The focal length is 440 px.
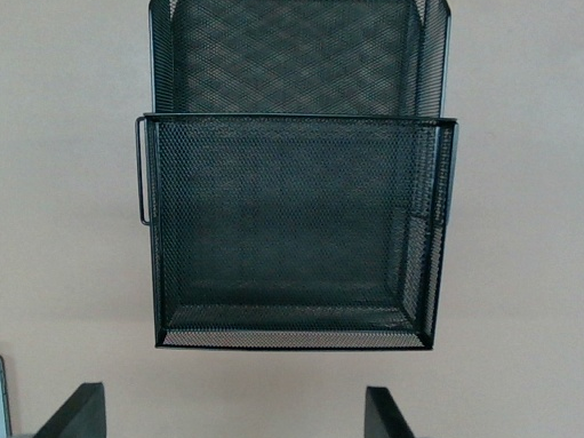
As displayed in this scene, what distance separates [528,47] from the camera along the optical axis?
1.647 feet

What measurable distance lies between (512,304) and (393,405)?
1.619 feet

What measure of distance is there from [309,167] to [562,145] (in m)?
0.294

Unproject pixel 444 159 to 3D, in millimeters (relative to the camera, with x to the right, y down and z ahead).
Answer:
(126, -49, 376)

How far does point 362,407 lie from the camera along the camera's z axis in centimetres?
57.2

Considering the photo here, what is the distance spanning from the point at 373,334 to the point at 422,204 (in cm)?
12.9

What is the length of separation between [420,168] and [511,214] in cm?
18.0

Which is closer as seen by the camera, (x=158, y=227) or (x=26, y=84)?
(x=158, y=227)

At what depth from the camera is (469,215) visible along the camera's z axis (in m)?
0.533

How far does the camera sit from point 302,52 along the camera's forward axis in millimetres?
483

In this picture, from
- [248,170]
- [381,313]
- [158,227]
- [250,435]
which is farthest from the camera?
[250,435]

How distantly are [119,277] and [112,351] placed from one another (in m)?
0.099

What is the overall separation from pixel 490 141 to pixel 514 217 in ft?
0.318

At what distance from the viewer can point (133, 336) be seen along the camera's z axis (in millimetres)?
532

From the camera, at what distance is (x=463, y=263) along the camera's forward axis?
0.543m

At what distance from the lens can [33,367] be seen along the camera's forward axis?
0.532 meters

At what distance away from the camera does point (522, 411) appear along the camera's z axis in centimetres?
58.8

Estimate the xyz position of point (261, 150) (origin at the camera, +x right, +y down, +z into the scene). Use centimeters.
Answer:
(-3.5, -7.7, 49.8)

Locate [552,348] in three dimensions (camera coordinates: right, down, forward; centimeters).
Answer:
(33.2, 16.5, 57.3)

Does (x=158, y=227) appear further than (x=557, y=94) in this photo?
No

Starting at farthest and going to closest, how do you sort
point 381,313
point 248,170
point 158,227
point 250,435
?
point 250,435 > point 248,170 > point 381,313 > point 158,227

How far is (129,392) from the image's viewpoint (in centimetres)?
54.6

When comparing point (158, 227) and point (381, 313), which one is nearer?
point (158, 227)
